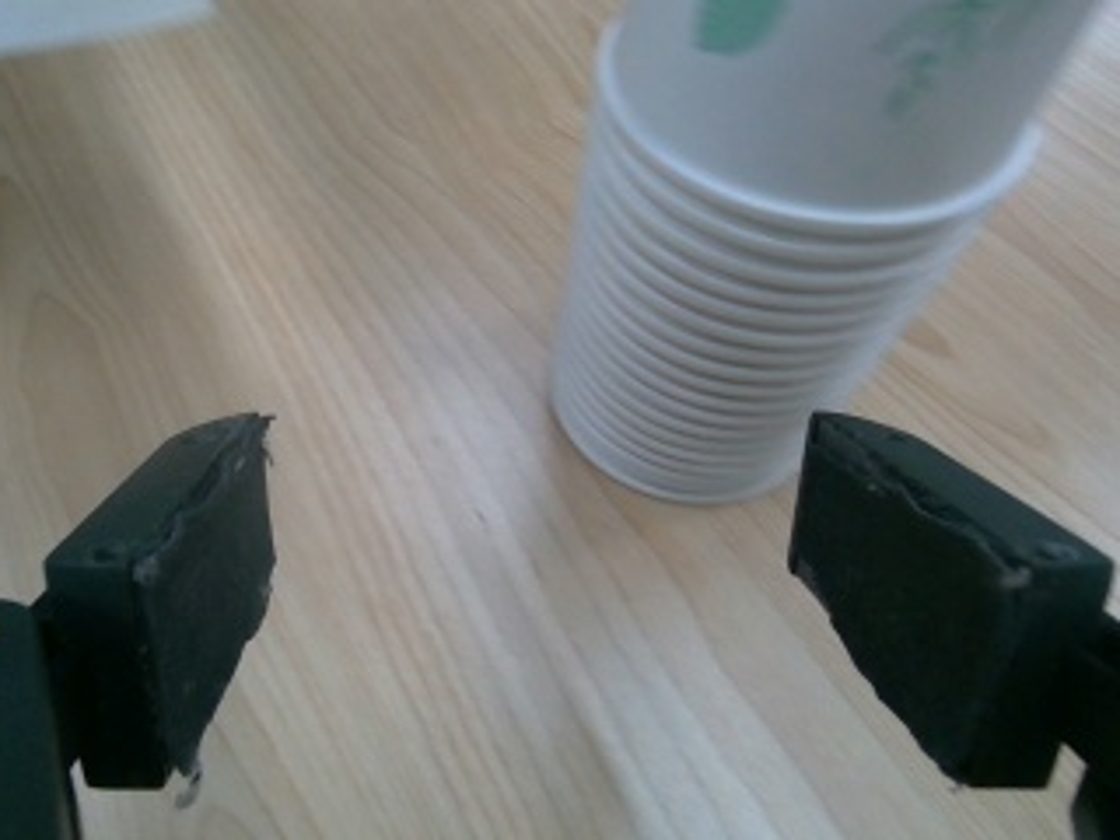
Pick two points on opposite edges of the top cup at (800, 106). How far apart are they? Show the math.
Actual size ≈ 5.8 cm
Endpoints: (628, 106), (1037, 106)
Size in the image = 1037 - 628 = 409 px
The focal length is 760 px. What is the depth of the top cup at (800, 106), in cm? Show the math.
Depth = focal length * actual size / size in the image = 760 * 5.8 / 409 = 10.8 cm
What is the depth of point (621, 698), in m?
0.165
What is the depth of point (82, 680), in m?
0.068
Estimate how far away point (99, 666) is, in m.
0.067
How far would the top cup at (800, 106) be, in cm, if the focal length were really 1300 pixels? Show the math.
Depth = focal length * actual size / size in the image = 1300 * 5.8 / 409 = 18.4 cm
